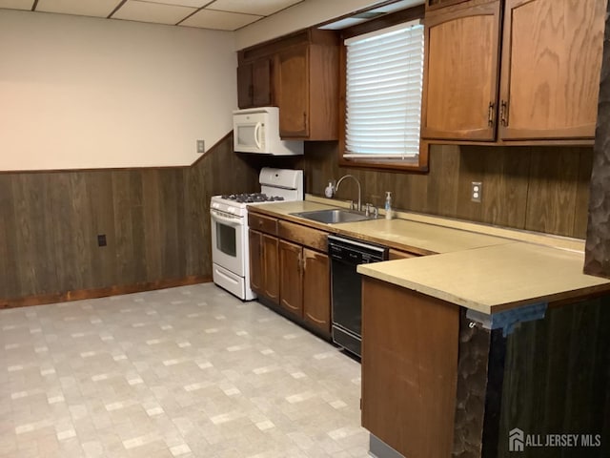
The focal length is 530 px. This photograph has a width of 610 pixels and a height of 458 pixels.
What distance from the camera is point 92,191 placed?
4.80 m

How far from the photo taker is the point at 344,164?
4.40 meters

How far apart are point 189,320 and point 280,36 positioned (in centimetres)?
248

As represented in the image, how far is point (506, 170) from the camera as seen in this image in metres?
3.03

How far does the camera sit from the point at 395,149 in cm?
389

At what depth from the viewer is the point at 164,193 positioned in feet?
16.8

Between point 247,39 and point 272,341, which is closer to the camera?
point 272,341

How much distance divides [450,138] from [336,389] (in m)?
1.55

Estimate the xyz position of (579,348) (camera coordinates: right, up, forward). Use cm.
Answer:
(106, -46, 205)

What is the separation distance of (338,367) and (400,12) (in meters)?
2.38

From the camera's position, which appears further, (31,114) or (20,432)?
(31,114)

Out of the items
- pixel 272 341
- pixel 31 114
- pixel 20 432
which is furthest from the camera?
pixel 31 114

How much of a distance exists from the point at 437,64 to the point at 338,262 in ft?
4.44

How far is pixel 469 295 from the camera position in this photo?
1863 millimetres

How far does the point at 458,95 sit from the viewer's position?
2787 mm

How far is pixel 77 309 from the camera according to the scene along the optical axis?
456cm

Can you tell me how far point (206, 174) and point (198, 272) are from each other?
991 mm

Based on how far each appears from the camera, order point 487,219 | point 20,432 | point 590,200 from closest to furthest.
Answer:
point 590,200
point 20,432
point 487,219

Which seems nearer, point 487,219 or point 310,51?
point 487,219

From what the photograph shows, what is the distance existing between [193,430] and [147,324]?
66.9 inches

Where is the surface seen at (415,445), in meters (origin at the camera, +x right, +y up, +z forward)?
(0.44, -0.87, 2.15)

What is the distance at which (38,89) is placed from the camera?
451 cm

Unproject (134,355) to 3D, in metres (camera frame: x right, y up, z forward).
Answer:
(-1.14, -0.85, 3.59)
